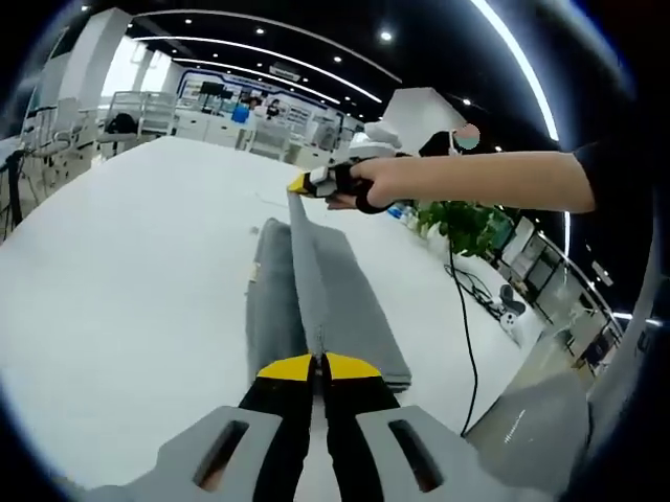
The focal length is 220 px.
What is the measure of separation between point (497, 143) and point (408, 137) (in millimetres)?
2056

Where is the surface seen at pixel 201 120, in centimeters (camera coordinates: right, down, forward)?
(-148.9, -157.7, 195.1)

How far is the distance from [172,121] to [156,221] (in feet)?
8.662

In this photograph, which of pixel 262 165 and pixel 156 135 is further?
pixel 156 135

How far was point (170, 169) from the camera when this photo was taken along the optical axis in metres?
0.444

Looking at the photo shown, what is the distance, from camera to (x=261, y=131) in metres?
2.387

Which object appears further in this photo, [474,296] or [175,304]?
[474,296]

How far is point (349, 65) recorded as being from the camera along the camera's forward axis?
3.366m

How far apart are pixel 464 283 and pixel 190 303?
2.662ft

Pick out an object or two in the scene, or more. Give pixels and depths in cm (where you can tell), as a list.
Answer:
- grey towel [345, 314]: 28.9 cm
- broad white table [115, 272]

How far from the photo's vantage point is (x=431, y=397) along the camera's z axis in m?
0.227

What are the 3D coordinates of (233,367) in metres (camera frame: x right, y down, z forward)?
(-0.086, 0.103, 0.172)

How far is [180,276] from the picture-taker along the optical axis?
22.4cm

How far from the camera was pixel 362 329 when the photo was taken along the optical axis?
0.275 metres

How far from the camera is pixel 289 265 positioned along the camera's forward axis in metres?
0.328

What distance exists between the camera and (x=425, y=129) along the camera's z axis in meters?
2.789

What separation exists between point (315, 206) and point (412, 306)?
15.59 inches
